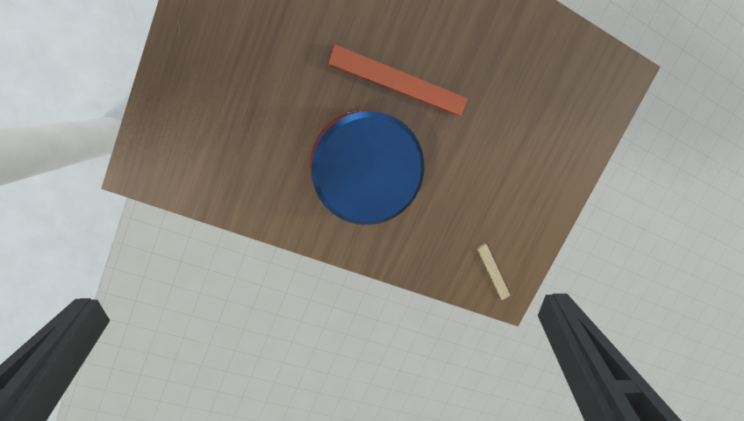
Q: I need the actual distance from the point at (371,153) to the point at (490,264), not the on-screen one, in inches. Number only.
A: 6
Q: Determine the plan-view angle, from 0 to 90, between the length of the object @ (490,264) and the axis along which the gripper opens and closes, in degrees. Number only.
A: 62
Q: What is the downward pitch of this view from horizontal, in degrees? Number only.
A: 71
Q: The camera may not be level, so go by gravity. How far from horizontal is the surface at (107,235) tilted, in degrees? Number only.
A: 0
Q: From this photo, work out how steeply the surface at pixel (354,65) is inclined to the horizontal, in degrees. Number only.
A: 0
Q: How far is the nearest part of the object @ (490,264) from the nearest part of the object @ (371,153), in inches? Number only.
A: 4
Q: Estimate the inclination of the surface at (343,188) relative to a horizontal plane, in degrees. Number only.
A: 0
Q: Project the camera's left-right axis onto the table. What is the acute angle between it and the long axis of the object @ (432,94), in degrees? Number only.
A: 20
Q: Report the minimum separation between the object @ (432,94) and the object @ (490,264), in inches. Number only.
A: 5
